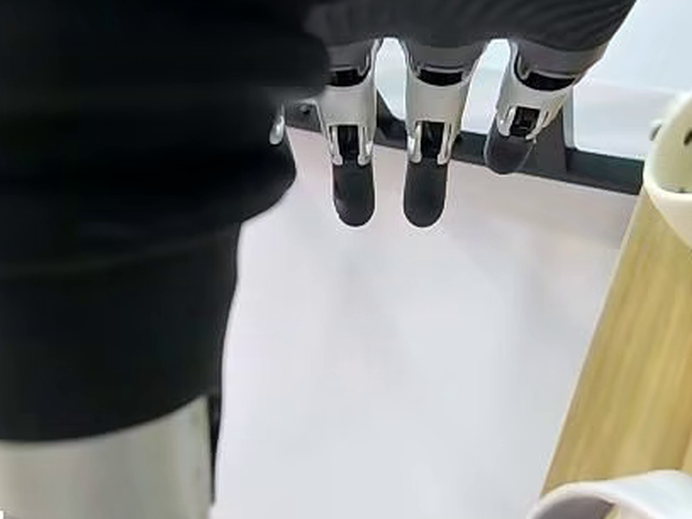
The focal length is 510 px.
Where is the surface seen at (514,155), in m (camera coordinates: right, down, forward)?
(0.052, -0.032, 0.154)

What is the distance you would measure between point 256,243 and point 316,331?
0.436 feet

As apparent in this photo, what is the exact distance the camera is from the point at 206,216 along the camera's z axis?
5.6 centimetres

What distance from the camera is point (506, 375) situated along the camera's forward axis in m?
0.451

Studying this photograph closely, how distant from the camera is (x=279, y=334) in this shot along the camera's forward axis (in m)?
0.569

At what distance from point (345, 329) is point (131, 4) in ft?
1.641

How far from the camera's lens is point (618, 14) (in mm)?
75

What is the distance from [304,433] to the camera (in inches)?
20.95

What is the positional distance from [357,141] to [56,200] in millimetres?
105

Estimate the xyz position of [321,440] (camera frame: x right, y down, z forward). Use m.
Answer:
(-0.024, 0.179, 0.521)

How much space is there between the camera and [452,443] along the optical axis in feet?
1.514

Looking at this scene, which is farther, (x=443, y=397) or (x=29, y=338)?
(x=443, y=397)

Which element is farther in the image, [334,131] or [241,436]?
[241,436]

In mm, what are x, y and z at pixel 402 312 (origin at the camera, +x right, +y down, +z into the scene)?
(56, 53, 510)

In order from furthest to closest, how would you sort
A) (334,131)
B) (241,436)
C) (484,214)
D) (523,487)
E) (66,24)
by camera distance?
(241,436) → (484,214) → (523,487) → (334,131) → (66,24)

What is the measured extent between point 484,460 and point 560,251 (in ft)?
0.641

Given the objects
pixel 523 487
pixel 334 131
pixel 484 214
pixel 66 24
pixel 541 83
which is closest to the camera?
pixel 66 24

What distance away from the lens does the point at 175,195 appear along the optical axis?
0.174ft

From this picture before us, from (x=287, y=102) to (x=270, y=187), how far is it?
10 millimetres

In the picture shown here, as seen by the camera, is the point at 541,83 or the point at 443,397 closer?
the point at 541,83

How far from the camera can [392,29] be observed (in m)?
0.077

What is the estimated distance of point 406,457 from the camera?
0.479 metres

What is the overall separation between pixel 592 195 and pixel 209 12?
464mm
